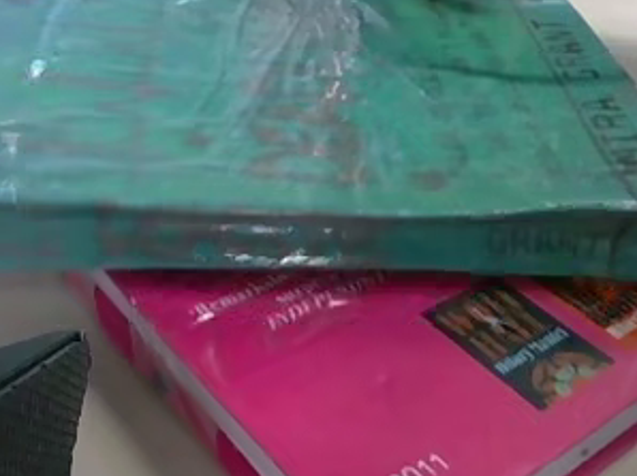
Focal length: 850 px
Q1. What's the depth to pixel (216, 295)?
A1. 23.1 cm

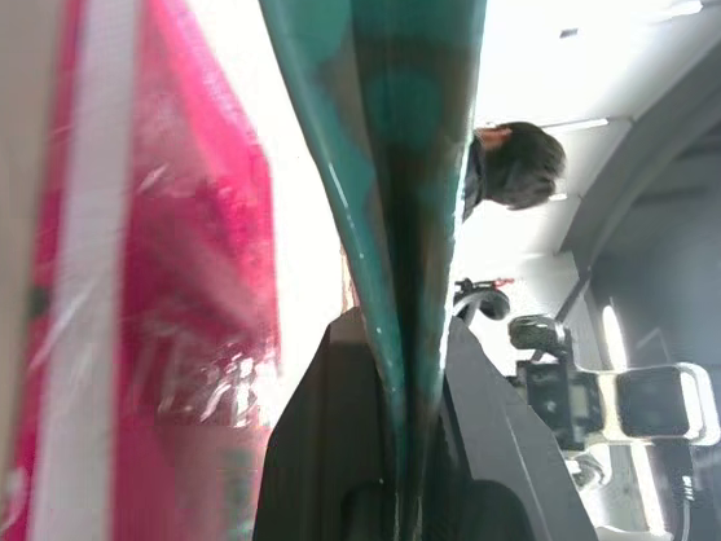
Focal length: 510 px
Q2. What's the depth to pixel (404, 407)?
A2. 6.6 cm

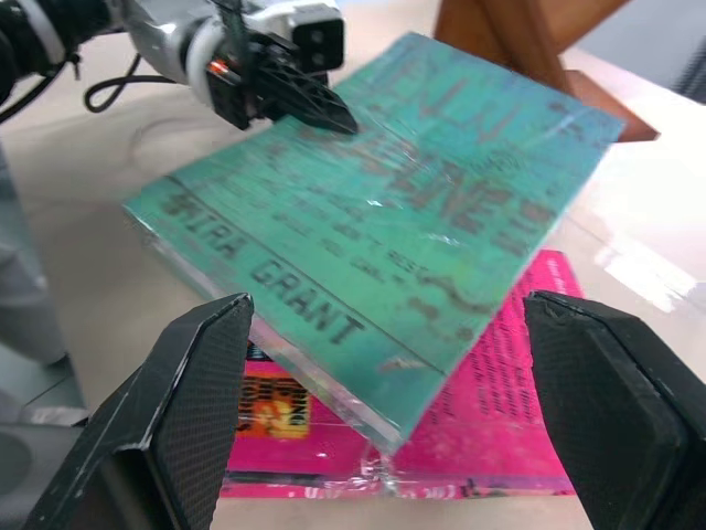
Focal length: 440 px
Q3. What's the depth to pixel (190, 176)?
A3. 23.5 cm

